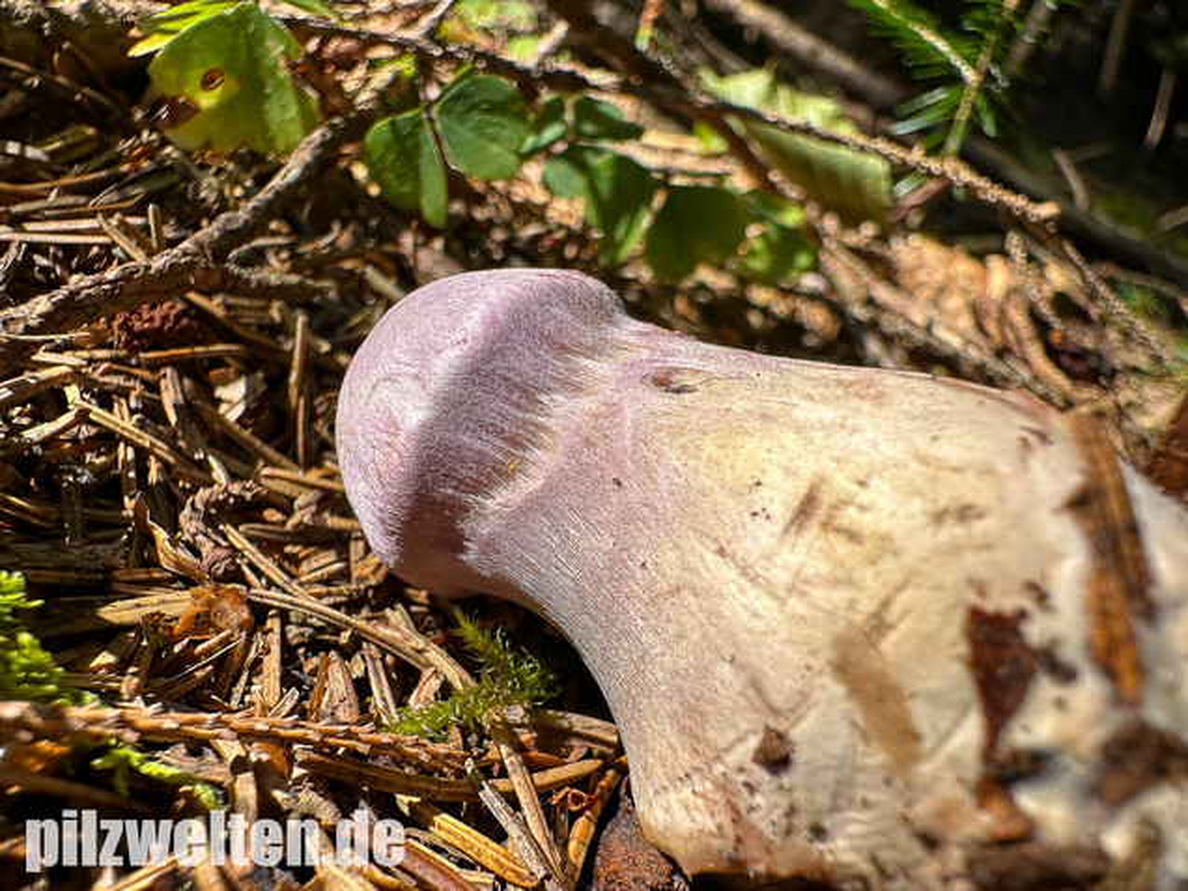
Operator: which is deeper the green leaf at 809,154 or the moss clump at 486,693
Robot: The green leaf.
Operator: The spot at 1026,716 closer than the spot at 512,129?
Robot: Yep.
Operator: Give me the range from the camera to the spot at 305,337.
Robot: 0.145 m.
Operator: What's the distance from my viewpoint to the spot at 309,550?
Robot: 0.135 m.
